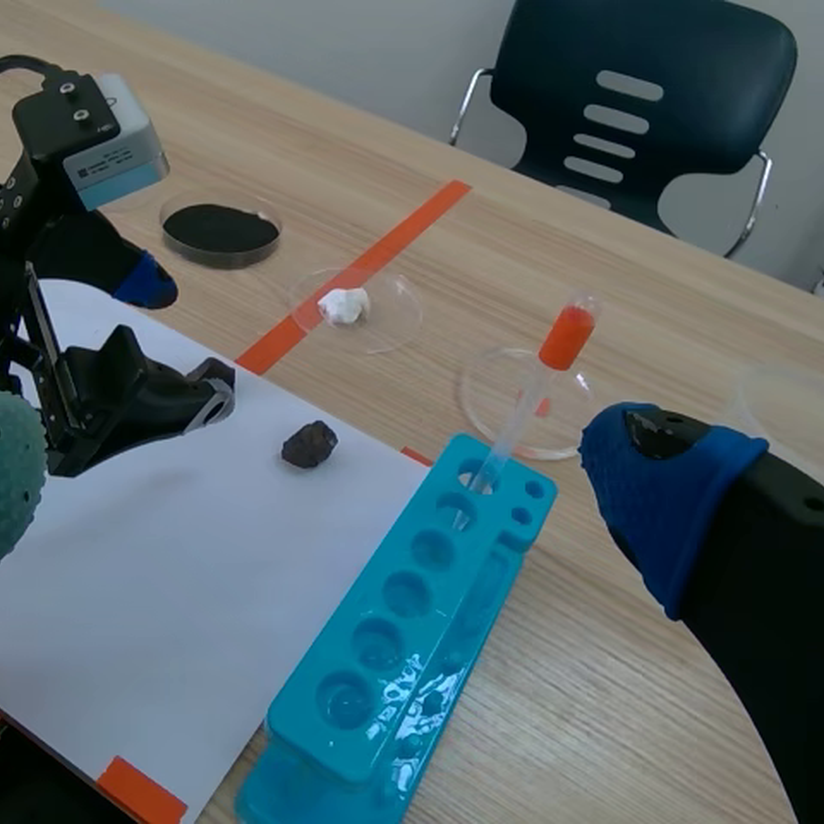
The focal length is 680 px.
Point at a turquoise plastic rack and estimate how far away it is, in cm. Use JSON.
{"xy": [393, 737], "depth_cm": 21.1}
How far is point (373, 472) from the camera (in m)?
0.367
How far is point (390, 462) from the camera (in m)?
0.374
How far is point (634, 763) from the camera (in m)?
0.287
